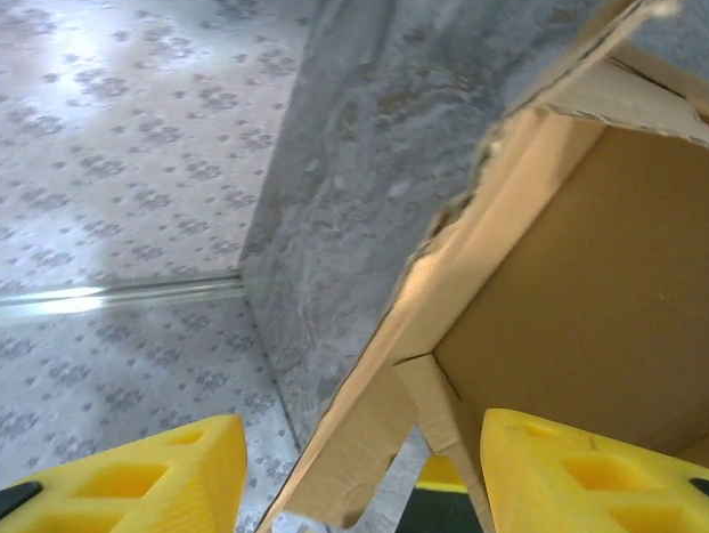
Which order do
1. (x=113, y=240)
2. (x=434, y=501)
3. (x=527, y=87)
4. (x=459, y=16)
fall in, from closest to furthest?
(x=434, y=501)
(x=527, y=87)
(x=459, y=16)
(x=113, y=240)

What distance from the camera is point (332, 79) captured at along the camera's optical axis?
51.7 centimetres

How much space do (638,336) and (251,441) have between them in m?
0.589

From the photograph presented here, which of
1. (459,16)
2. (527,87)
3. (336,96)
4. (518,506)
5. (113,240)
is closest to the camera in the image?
(518,506)

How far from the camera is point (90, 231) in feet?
2.117

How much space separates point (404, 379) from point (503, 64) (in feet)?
0.846

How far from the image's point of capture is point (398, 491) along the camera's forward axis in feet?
1.573

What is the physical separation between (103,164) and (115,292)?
25.8cm

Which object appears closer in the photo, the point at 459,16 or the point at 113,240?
the point at 459,16

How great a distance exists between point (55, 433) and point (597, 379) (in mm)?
662

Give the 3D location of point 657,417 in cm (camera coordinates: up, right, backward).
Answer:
(-8.8, 17.7, -25.6)

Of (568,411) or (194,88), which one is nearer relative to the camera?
(568,411)

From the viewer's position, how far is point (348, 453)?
300mm

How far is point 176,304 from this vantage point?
2.611 feet

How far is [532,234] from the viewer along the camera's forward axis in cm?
31.6

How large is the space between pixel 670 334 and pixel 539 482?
236mm

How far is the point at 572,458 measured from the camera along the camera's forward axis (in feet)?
0.231

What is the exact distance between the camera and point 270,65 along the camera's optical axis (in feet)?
1.838

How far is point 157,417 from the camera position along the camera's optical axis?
2.174ft

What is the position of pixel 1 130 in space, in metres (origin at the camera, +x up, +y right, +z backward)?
(0.150, -0.389, -0.491)

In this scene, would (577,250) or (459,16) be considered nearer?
(577,250)

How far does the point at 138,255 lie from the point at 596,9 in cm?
68.7

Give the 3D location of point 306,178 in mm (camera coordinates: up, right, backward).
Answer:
(116, -64, -592)
